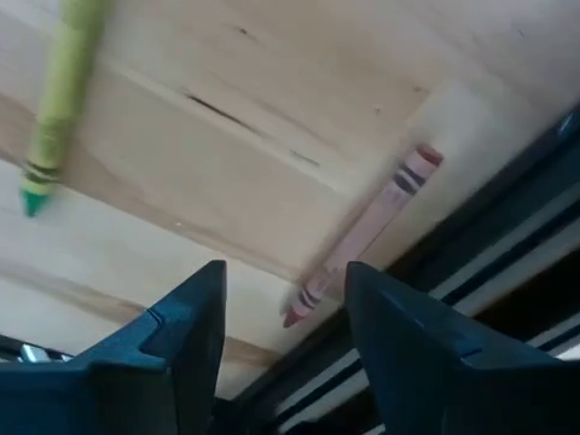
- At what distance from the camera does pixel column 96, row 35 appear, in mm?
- It's 102 millimetres away.
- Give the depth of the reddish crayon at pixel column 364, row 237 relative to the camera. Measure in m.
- Approximately 0.159 metres.
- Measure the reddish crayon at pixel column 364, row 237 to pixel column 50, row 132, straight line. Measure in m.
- Just about 0.118 metres.
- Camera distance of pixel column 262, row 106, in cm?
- It's 12.0 centimetres away.
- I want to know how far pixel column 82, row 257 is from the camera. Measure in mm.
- About 158 millimetres from the camera.
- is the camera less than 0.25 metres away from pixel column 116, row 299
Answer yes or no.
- Yes.
